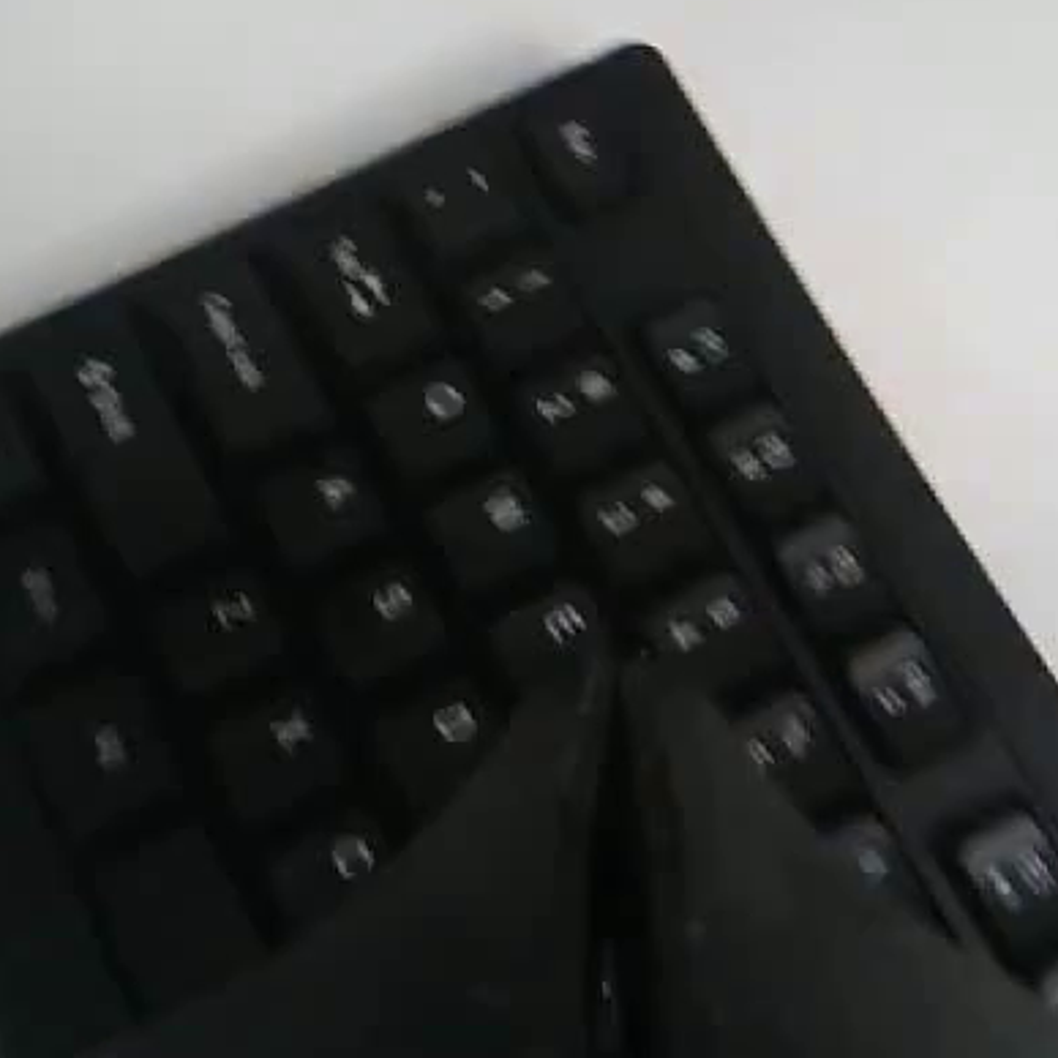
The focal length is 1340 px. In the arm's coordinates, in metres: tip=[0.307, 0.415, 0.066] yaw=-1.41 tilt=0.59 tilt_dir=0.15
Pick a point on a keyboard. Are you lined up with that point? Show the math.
Keyboard: pixel (205, 563)
Spot straight below the gripper: (592, 801)
Error right in the picture ≈ -0.054 m
Error up in the picture ≈ 0.031 m
Picture right, in the arm's axes = (cos(yaw), sin(yaw)) = (cos(-1.41), sin(-1.41)) = (0.160, -0.987)
Picture up, in the arm's axes = (-sin(yaw), cos(yaw)) = (0.987, 0.160)
Move = error right × picture right + error up × picture up = -0.054 × (0.160, -0.987) + 0.031 × (0.987, 0.160) = (0.022, 0.058) m
New position = tip + move = (0.307, 0.415) + (0.022, 0.058) = (0.329, 0.473) m
Distance to move = √(0.022² + 0.058²) = 0.062 m
Lined up (within 0.02 m)? 0.062 ≥ 0.02, so no
